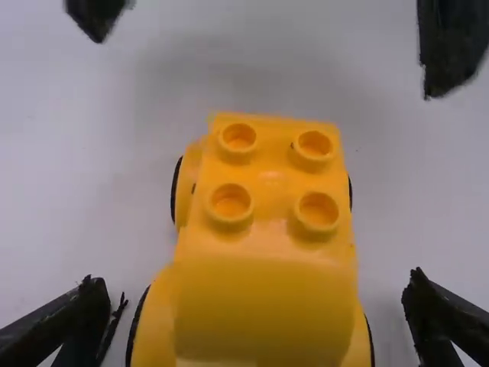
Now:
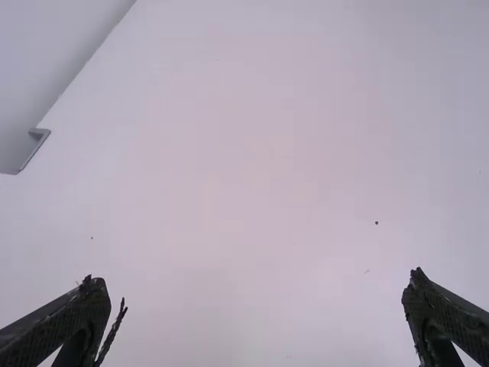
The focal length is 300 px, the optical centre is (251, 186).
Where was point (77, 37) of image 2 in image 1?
out of view
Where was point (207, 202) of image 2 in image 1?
out of view
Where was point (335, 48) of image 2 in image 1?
out of view
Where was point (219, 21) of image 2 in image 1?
out of view
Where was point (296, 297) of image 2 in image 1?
out of view
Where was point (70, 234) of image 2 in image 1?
out of view
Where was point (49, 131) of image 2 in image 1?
out of view
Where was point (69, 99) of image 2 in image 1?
out of view
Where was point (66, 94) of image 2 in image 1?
out of view
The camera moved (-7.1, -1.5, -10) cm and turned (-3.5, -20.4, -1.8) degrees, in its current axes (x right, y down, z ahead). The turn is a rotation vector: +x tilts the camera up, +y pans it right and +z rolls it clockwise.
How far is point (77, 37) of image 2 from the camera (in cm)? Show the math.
Same point in image 1: out of view, so can't triangulate
Estimated depth ≈ 43.3 cm
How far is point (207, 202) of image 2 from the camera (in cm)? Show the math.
Same point in image 1: out of view, so can't triangulate
Estimated depth ≈ 25.9 cm
